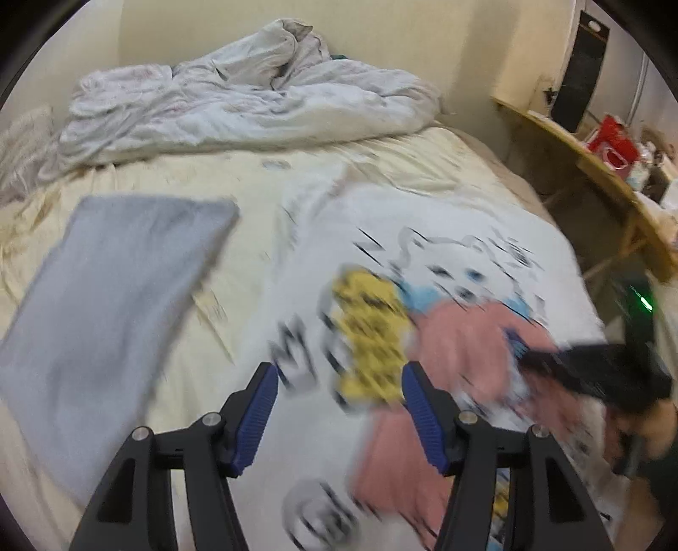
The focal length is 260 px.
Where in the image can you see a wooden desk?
[615,178]

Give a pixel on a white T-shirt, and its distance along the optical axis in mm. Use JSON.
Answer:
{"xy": [424, 263], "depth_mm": 283}

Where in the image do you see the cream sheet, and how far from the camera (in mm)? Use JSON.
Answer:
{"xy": [297, 178], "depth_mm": 358}

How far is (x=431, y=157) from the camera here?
0.48 metres

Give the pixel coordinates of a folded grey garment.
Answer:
[115,288]

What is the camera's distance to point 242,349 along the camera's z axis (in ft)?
0.64

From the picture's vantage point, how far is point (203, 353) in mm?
187

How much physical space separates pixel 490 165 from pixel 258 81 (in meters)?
0.74

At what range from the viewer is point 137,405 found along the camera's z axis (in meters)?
0.14

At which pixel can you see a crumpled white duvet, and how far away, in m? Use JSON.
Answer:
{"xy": [237, 106], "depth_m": 0.428}

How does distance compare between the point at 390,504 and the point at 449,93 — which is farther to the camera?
the point at 449,93

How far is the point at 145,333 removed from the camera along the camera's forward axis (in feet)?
0.60

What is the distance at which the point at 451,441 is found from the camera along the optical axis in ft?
0.21

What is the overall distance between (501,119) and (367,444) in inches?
48.10

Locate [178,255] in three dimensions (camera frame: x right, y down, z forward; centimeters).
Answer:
(-17.5, -3.8, 24.1)

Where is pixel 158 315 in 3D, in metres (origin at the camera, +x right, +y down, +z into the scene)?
(-0.168, 0.023, 0.197)

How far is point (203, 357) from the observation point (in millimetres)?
184

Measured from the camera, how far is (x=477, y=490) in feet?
0.14

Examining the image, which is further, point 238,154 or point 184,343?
point 238,154

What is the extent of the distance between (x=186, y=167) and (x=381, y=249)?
373 mm

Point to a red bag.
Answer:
(615, 140)

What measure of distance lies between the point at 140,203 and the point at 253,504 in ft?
1.29

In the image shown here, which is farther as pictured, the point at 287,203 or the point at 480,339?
the point at 287,203
